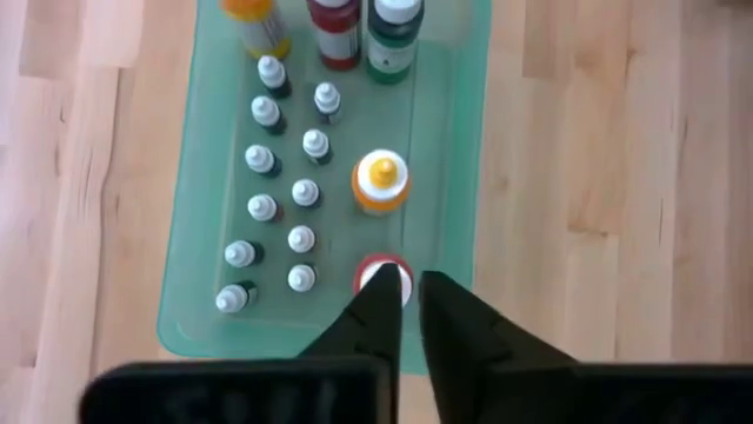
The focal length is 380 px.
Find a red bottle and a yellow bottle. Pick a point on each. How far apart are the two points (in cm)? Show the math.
Red bottle: at (341, 60), depth ≈ 28.4 cm
Yellow bottle: at (260, 21), depth ≈ 24.5 cm
Offset in the image plane ≈ 5.0 cm
Depth offset = 28.4 - 24.5 = 3.9 cm
Distance = √(offset in the image plane² + depth offset²) = √(5.0² + 3.9²) = 6.3 cm
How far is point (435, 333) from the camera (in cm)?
8.4
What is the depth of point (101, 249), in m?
0.286
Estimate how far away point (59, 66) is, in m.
0.293
